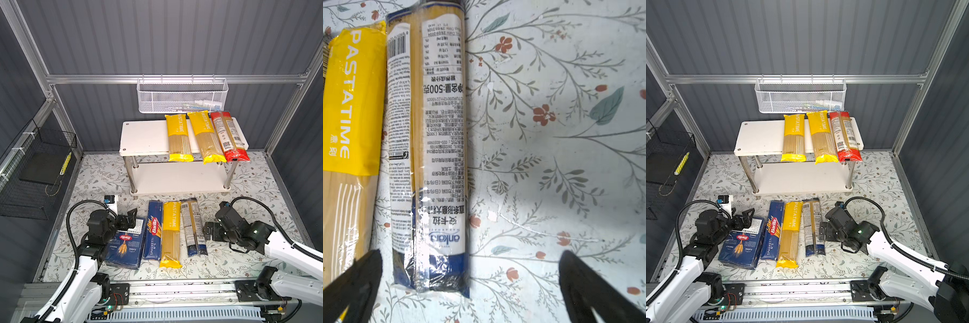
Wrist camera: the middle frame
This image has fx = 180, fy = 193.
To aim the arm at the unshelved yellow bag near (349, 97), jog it 12 cm to the left and 5 cm up.
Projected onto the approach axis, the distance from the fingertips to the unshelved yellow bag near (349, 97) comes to 14 cm.
